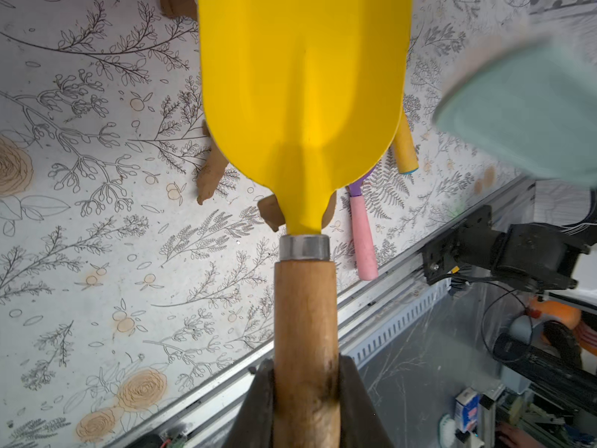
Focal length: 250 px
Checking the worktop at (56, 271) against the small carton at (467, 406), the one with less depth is the worktop.
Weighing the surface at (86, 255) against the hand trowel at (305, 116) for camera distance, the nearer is the hand trowel at (305, 116).
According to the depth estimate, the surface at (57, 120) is 18.1 cm from the camera.
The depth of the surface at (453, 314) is 50.6 cm.
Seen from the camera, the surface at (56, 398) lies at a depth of 20.9 cm.
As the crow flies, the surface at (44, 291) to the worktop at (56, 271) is 1.6 cm.
